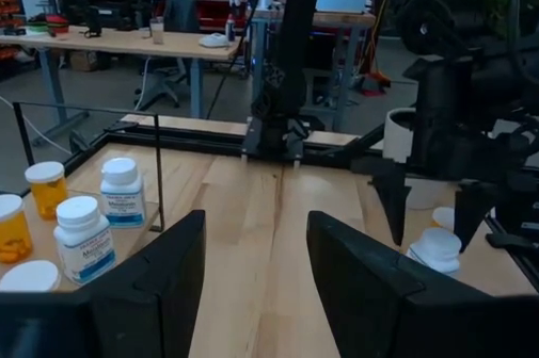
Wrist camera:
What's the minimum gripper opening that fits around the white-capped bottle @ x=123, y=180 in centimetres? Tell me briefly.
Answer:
Close to 4.9 centimetres.
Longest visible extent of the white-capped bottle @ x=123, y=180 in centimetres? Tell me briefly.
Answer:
8.8 centimetres or so.
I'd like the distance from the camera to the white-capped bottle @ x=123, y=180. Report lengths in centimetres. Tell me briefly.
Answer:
The white-capped bottle @ x=123, y=180 sits about 41.0 centimetres away.
